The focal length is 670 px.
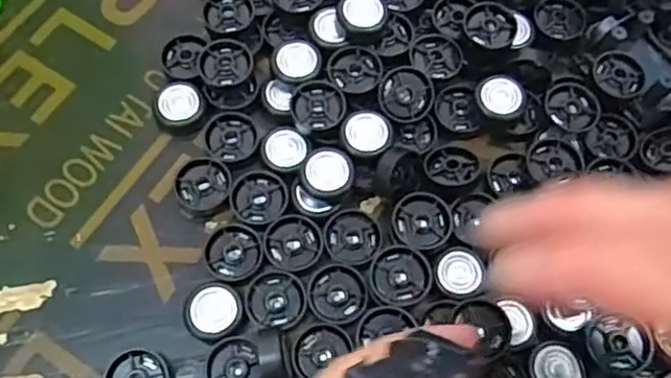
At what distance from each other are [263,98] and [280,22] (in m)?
0.042

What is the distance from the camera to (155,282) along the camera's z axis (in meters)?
0.279

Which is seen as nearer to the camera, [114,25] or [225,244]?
[225,244]

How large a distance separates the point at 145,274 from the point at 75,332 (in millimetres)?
35

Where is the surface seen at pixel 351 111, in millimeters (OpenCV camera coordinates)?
(7, -35, 300)

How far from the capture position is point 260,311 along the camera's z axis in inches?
10.58

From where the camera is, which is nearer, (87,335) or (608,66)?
(87,335)

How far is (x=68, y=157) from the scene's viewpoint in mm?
299

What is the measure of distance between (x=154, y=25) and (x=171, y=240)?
0.112 meters

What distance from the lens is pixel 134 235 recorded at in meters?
0.287

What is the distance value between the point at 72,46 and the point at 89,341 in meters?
0.143

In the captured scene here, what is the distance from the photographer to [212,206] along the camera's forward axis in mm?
288

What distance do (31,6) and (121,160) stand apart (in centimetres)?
9.9

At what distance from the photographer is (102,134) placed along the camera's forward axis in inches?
11.95

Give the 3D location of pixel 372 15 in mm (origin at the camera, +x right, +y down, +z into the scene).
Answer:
(17, -79, 302)

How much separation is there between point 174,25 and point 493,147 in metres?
0.165

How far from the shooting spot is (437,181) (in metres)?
0.288

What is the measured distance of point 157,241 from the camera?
286mm

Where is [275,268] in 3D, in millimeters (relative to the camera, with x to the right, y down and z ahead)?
(-25, 33, 276)

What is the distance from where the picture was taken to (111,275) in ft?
0.922
